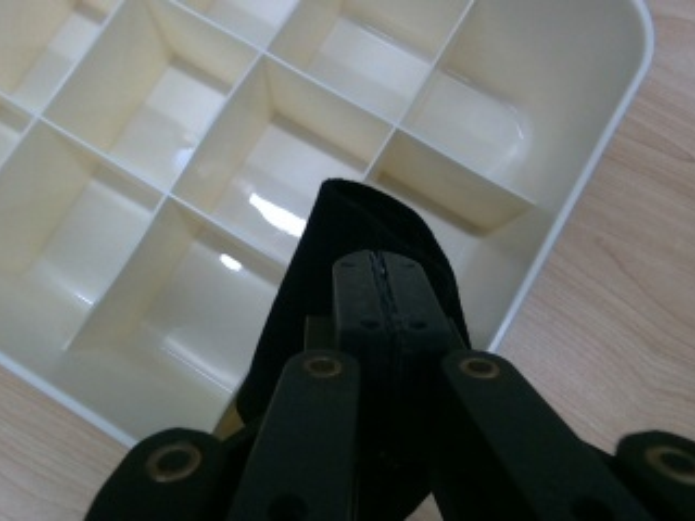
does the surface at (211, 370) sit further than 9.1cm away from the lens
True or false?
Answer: true
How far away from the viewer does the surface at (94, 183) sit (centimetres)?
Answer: Looks like 21cm.
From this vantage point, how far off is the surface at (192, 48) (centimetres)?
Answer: I'd estimate 20cm.
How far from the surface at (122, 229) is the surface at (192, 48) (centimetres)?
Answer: I get 9cm.
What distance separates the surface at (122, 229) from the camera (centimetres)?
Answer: 21cm.
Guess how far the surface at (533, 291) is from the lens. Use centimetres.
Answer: Its depth is about 21cm.
